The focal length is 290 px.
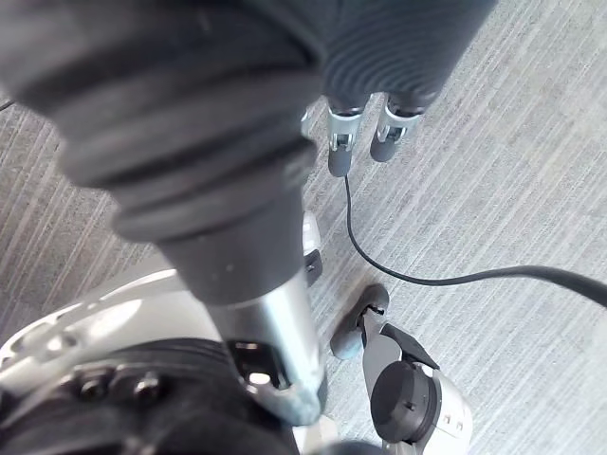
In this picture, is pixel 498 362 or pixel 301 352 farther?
pixel 498 362

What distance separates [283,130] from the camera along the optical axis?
0.183ft

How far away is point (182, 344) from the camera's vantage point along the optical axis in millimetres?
114

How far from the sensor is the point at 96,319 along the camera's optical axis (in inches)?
4.47

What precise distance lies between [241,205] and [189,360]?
8.2 cm

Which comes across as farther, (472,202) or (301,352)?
(472,202)

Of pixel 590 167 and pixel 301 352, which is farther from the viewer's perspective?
pixel 590 167

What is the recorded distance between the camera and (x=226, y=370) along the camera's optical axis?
0.357 feet

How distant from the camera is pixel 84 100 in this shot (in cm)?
4.2

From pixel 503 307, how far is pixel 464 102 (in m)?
0.474

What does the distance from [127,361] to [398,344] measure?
1.309 feet

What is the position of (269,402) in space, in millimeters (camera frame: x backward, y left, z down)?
(-96, 8, 55)

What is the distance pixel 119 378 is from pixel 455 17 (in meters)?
0.142

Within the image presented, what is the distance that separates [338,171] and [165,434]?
186mm

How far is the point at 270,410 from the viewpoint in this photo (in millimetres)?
100

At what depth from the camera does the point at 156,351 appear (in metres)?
0.110

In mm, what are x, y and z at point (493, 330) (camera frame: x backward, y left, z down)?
(-686, -476, 220)

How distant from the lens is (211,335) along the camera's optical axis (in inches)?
4.81

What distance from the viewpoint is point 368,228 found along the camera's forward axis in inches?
25.34

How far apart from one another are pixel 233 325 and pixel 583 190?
878 mm

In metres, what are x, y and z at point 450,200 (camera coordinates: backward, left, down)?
(-0.634, -0.343, -0.084)
